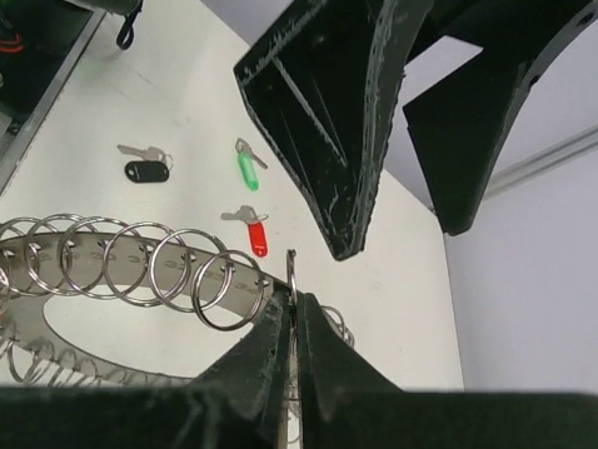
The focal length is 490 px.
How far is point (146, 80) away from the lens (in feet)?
1.746

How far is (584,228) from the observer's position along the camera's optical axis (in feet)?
2.614

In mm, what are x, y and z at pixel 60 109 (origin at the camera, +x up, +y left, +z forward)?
(102, 211, 434)

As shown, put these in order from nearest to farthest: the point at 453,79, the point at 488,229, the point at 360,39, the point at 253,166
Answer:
the point at 360,39, the point at 453,79, the point at 253,166, the point at 488,229

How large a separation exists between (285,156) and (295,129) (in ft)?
0.038

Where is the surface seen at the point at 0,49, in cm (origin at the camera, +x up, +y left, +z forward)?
(14.5, 24.8, 40.7)

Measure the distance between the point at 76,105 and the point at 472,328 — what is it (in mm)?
709

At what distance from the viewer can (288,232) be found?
1.984ft

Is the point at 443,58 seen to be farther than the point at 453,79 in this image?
Yes

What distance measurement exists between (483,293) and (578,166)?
280 millimetres

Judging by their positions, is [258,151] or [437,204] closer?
[437,204]

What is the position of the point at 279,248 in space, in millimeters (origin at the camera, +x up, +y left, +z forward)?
(-29, 23, 579)

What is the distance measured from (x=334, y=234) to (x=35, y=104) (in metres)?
0.341

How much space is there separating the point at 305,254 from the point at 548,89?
20.44 inches

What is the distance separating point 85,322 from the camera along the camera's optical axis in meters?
0.369

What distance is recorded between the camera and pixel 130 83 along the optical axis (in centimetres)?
51.3

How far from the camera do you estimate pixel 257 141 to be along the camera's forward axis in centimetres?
63.5

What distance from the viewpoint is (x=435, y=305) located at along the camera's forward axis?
827 mm

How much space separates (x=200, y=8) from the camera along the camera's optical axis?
669 millimetres

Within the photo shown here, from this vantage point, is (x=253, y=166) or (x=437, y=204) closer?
(x=437, y=204)

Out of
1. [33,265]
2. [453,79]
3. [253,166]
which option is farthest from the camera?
[253,166]

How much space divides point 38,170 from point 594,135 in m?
0.871

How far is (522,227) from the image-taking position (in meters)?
0.883
